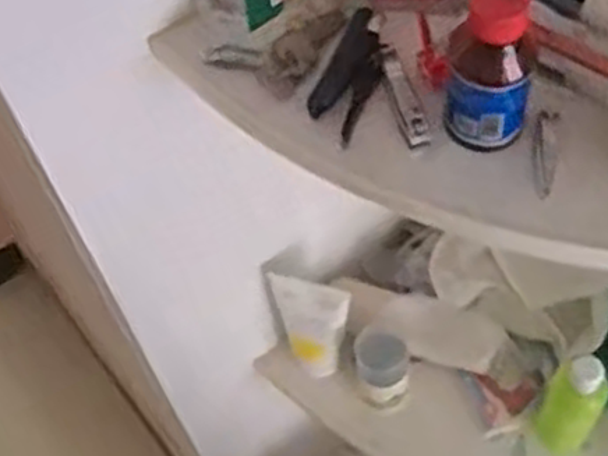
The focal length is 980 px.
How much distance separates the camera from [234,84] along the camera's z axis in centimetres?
56.9

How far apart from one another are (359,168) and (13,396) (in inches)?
49.94

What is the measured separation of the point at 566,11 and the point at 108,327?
1315mm

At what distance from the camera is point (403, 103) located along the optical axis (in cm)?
53.6

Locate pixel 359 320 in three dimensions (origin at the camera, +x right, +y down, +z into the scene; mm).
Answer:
(54, 89, 952)

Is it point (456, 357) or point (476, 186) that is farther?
point (456, 357)

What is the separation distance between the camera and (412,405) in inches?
37.56

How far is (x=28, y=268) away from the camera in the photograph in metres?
1.746

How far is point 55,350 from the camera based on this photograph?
167.8 centimetres

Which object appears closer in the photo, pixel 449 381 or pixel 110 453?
pixel 449 381

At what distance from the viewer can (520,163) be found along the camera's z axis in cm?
52.2

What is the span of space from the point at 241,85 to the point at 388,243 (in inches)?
18.76

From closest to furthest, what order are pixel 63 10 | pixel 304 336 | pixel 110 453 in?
pixel 63 10
pixel 304 336
pixel 110 453

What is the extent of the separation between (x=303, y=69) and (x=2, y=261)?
4.264ft

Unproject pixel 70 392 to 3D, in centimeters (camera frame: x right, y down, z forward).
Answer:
(-38.2, 27.0, 164.7)

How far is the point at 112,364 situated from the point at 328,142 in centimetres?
118.0

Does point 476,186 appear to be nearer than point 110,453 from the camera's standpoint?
Yes

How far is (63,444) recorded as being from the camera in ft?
5.264

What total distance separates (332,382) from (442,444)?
0.122m

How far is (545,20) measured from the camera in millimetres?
498

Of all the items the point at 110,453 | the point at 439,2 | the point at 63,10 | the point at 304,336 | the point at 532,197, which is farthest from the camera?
the point at 110,453

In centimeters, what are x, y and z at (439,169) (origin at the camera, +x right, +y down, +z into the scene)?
(7.3, -3.2, 52.5)

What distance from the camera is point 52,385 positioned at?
1655 mm
